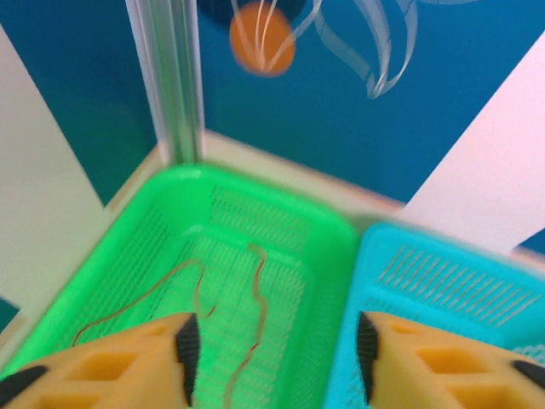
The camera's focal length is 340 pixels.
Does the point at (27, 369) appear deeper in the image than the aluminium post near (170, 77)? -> No
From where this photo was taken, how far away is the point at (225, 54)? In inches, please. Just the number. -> 12.1
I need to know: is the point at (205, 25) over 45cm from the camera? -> No
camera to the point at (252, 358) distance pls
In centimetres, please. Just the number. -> 38.0
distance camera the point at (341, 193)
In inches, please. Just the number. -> 15.6
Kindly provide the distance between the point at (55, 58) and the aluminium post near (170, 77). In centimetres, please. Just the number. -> 12.0
